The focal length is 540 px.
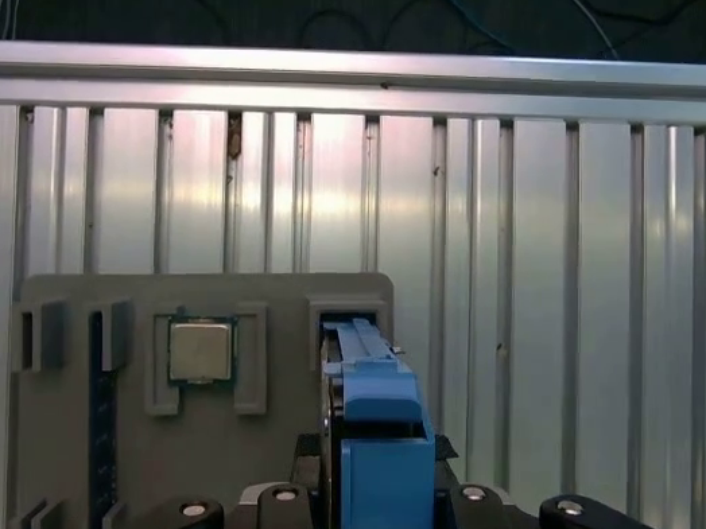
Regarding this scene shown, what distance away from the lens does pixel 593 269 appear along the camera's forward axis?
32.0 centimetres

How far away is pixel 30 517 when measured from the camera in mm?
274

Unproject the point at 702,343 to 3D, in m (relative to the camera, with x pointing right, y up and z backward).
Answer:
(0.209, -0.047, -0.324)

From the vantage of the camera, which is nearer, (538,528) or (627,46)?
(538,528)

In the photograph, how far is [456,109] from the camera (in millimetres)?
315

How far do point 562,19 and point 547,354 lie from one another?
43.96 inches

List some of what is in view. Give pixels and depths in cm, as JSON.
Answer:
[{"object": "fixture", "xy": [270, 440], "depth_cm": 29.7}]

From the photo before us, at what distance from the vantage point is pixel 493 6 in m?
1.17

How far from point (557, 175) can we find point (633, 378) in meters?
0.13

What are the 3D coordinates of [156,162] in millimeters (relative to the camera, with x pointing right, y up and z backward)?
(-114, 59, -304)

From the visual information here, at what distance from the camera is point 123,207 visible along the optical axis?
0.988 ft

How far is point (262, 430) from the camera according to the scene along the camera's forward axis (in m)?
0.30

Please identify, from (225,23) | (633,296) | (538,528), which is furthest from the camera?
(225,23)

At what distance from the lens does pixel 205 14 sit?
3.696 feet

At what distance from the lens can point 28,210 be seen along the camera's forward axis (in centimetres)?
30.2

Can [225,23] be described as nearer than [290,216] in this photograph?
No

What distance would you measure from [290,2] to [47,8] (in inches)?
20.66

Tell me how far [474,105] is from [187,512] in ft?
0.90
